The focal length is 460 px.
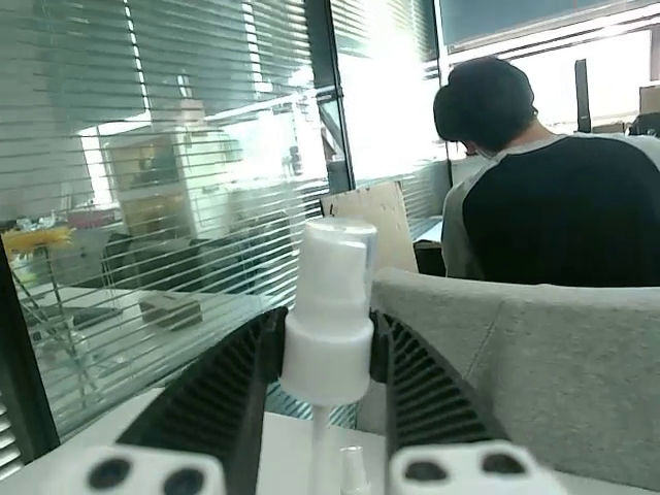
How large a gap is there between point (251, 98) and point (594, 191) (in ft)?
2.805

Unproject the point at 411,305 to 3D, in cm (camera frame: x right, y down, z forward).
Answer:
(9.4, 7.4, 59.0)

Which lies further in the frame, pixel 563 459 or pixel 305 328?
pixel 563 459

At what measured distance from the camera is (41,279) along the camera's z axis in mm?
795

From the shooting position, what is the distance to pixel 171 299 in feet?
3.298

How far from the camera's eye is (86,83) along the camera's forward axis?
870 mm

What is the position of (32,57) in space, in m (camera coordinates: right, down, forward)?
(-0.521, -0.325, 0.790)

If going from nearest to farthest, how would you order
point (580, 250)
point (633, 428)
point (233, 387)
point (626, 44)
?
point (233, 387) < point (633, 428) < point (580, 250) < point (626, 44)

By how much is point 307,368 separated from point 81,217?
0.868 meters

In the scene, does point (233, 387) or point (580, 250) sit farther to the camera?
point (580, 250)

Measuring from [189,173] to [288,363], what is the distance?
1.007 metres

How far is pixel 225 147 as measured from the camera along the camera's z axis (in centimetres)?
115.4

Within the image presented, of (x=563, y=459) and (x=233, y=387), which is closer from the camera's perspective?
(x=233, y=387)

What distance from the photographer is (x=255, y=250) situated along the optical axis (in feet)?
4.010

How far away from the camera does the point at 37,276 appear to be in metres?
0.789

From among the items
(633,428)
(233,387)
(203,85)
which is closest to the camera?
(233,387)

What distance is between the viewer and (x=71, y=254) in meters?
0.837

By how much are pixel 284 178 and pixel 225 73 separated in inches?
12.53

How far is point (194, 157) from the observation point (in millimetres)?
1075

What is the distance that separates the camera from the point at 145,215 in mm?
964

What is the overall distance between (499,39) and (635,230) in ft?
6.328

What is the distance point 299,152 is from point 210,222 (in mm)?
418

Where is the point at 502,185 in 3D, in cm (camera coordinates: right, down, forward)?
(29.7, -11.3, 84.2)
